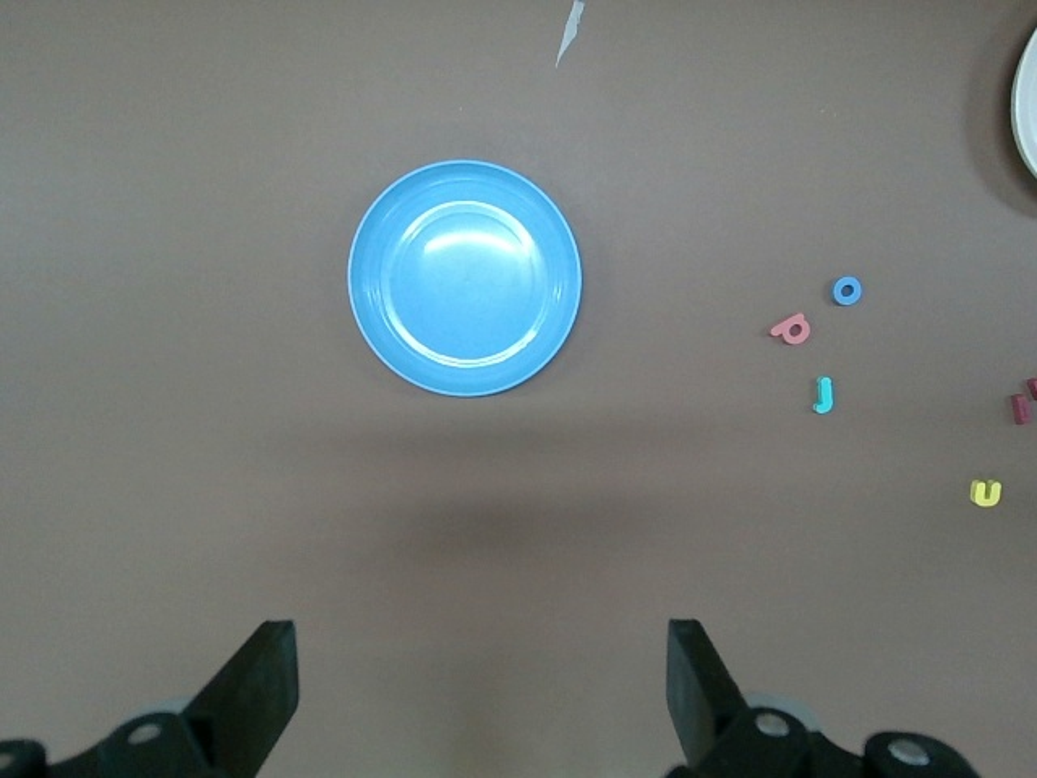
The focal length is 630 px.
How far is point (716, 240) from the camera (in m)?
0.551
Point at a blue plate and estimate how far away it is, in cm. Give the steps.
Position in the image: (462, 276)
Edges: (381, 195), (546, 360)
Size in pixels = √((546 - 381)² + (360 - 195)²) = 233 px
True size ≈ 19.7 cm
Distance = focal length × true size / size in pixels = 630 × 19.7 / 233 = 53.3 cm
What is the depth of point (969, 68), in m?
0.528
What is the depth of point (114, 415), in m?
0.574
